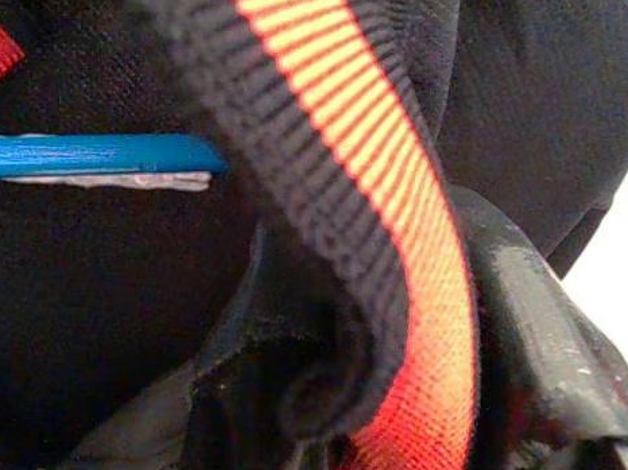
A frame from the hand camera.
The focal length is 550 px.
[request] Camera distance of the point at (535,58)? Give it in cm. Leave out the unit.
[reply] 9.7
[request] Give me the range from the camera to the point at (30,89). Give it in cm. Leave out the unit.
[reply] 9.2
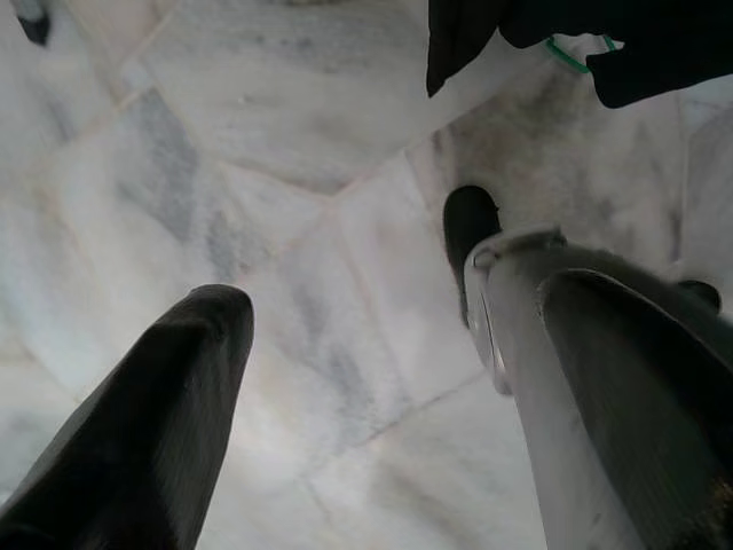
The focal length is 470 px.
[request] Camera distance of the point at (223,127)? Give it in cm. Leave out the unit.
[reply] 59.2
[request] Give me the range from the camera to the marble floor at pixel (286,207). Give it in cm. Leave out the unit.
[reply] 60.6
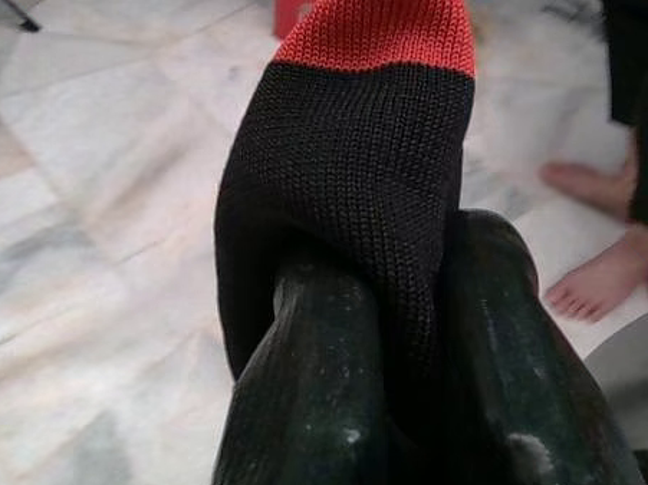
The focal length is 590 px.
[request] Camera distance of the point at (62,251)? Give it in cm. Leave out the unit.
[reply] 98.3
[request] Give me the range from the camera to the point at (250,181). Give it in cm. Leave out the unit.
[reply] 8.7
